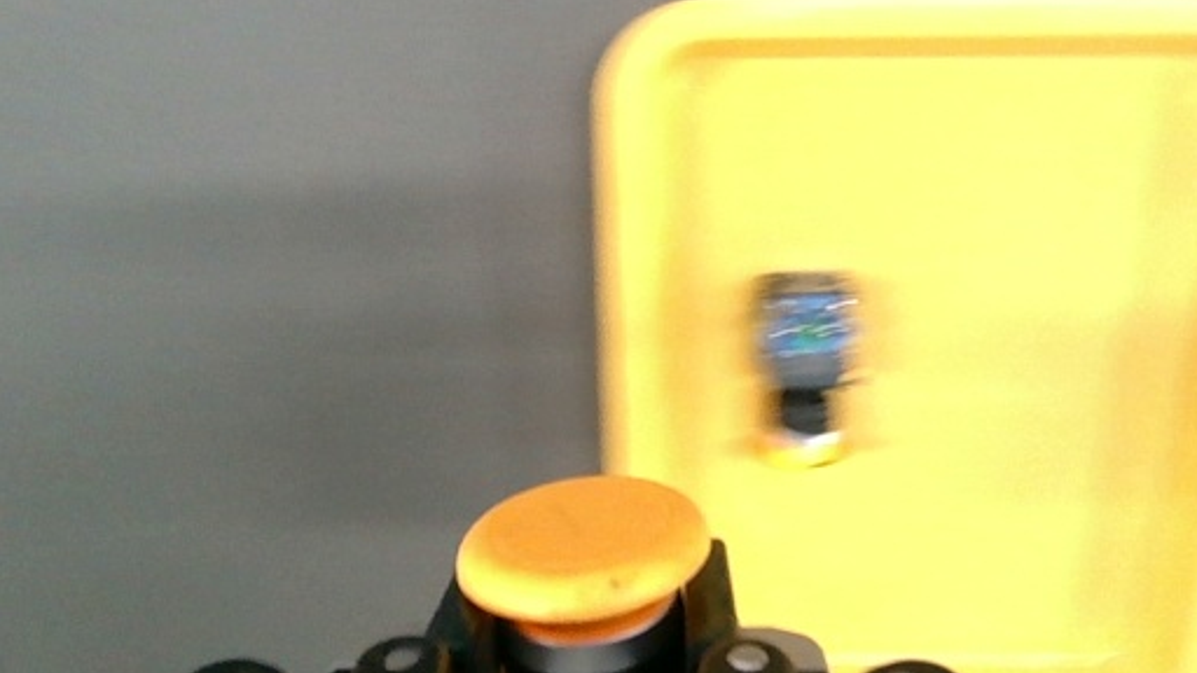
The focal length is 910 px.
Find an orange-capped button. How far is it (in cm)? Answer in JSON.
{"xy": [580, 557], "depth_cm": 13.4}
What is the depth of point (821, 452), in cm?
36.3
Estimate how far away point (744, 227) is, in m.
0.36
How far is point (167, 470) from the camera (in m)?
0.41
